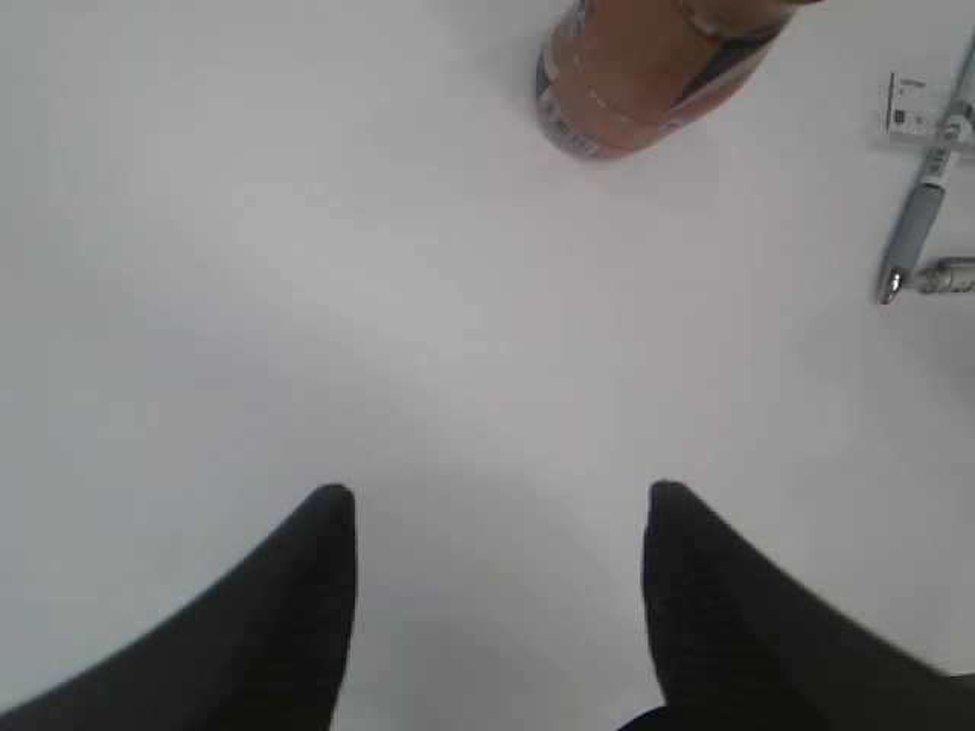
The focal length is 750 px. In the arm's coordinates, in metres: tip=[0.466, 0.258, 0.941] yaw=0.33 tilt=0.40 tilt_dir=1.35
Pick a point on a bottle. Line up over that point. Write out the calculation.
Bottle: pixel (631, 69)
Where the gripper would land: (399, 412)
Error right in the image ≈ 0.061 m
Error up in the image ≈ 0.109 m
Image right, in the arm's axes = (cos(yaw), sin(yaw)) = (cos(0.33), sin(0.33)) = (0.946, 0.324)
Image up, in the arm's axes = (-sin(yaw), cos(yaw)) = (-0.324, 0.946)
Move = error right × image right + error up × image up = 0.061 × (0.946, 0.324) + 0.109 × (-0.324, 0.946) = (0.022, 0.123) m
New position = tip + move = (0.466, 0.258) + (0.022, 0.123) = (0.488, 0.381) m
Length of the move = √(0.022² + 0.123²) = 0.125 m
Lined up to begin with (within 0.02 m)? 0.125 ≥ 0.02, so no
